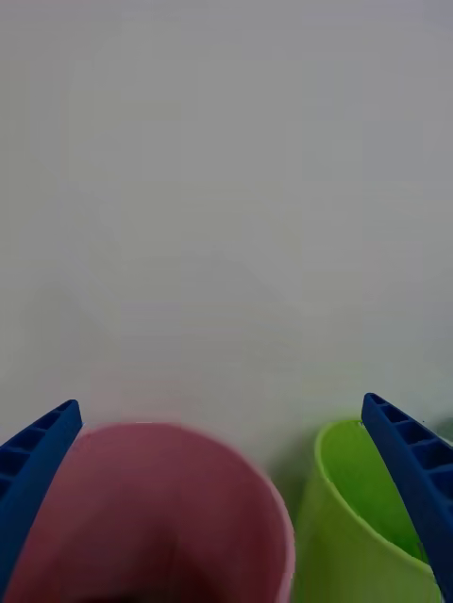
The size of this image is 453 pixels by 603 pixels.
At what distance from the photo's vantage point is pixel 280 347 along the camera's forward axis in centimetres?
31.5

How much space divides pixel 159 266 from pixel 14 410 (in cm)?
14.9

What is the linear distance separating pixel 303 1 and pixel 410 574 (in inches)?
14.17

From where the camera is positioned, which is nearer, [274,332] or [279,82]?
[279,82]

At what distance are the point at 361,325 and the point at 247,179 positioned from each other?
166 mm

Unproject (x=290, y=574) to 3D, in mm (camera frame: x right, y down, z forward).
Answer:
(34, 141, 191)

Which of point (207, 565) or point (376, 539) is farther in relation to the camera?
point (207, 565)

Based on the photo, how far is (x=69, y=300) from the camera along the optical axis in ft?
0.827

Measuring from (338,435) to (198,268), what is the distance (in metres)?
0.201

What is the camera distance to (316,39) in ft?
0.792

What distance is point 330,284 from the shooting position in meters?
0.307

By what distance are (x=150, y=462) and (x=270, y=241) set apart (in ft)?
0.640

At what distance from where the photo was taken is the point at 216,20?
22.3cm

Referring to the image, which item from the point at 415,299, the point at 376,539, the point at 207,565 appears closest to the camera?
the point at 376,539

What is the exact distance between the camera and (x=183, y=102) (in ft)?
0.760

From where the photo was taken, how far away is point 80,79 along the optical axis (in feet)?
0.700

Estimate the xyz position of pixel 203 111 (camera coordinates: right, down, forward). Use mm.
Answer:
(-14, -123, 237)

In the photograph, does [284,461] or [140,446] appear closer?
[140,446]

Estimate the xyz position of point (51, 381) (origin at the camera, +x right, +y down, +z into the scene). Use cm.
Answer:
(-12.6, 5.6, 26.8)

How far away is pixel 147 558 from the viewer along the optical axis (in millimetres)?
295

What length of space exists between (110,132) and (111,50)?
0.044m

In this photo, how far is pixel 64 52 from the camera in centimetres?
20.8

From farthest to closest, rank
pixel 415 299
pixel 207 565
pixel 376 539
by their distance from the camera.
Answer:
pixel 415 299 → pixel 207 565 → pixel 376 539
